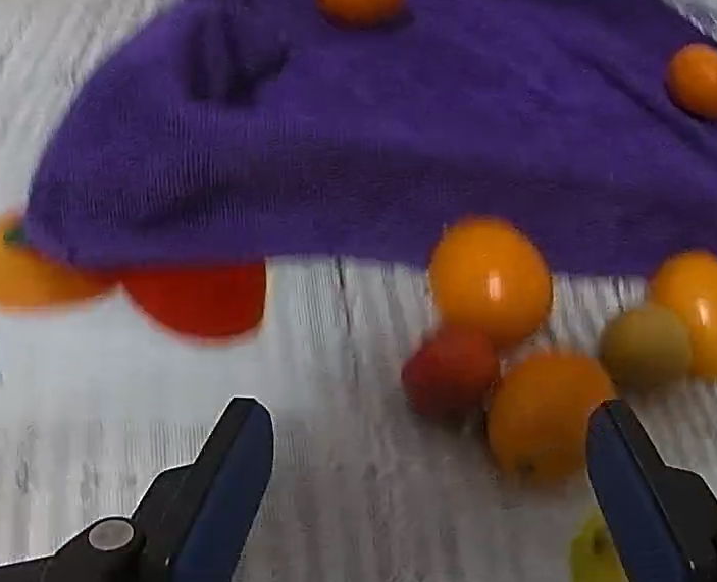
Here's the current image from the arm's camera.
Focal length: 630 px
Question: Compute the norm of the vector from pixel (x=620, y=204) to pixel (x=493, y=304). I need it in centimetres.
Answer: 6.3

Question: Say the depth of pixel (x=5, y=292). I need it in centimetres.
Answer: 14.5

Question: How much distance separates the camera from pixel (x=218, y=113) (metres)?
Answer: 0.150

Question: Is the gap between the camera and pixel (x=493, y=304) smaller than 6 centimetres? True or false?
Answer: False.

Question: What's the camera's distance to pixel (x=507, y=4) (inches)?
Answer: 12.6

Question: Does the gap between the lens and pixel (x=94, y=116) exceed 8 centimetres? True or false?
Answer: True.

